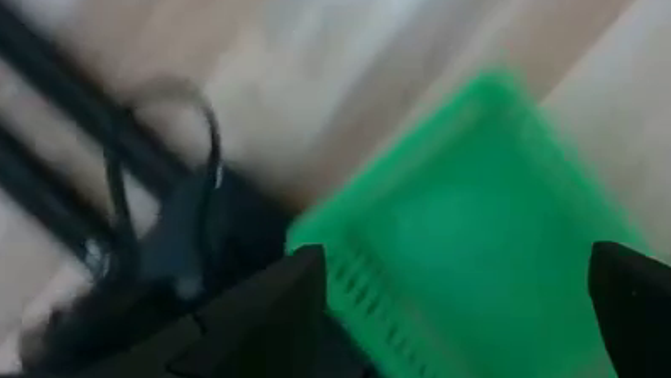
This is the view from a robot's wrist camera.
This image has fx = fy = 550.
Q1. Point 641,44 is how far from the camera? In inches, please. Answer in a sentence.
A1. The distance between the lens and point 641,44 is 9.5 inches.

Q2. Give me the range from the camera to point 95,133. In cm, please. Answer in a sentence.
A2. From the viewpoint of this photo, point 95,133 is 30.1 centimetres away.

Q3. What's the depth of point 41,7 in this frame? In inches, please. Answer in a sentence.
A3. The range from the camera to point 41,7 is 12.2 inches.

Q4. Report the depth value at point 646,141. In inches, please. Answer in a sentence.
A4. Point 646,141 has a depth from the camera of 9.7 inches.

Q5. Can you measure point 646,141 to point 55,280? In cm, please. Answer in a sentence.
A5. Point 646,141 and point 55,280 sit about 32.8 centimetres from each other.

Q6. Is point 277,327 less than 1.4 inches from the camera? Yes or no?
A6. No

